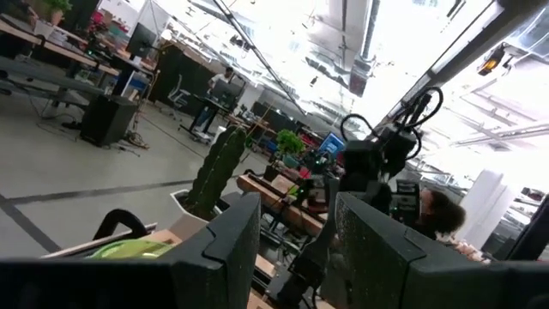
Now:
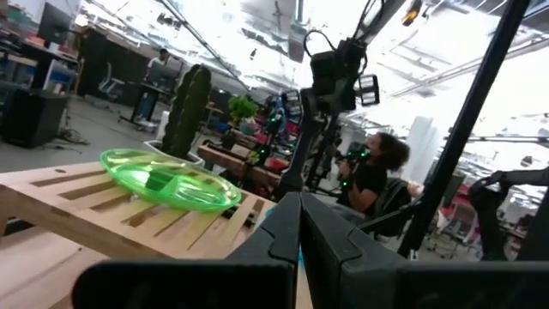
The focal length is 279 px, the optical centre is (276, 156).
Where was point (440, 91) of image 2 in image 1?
[516, 147]
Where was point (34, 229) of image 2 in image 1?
hidden
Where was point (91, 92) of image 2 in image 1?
[161, 99]
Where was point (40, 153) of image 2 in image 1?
[106, 152]
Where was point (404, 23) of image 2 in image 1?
[480, 72]
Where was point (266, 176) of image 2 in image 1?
[300, 218]
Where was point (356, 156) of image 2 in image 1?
[402, 212]
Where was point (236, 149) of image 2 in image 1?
[277, 181]
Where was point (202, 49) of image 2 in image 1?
[266, 71]
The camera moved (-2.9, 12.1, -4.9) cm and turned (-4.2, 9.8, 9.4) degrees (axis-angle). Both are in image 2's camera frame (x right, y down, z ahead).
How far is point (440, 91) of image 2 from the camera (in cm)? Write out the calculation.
In image 1: (516, 147)
Lens distortion: small
Corrected for the turn = (516, 147) rotated by (4.2, -9.8, -9.4) degrees = (439, 97)
Parallax in y = 97 - 91 = 6 px, too small to triangulate
Estimated depth ~ 452.9 cm
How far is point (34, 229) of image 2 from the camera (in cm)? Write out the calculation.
In image 1: hidden, so can't triangulate
Estimated depth ~ 42.7 cm
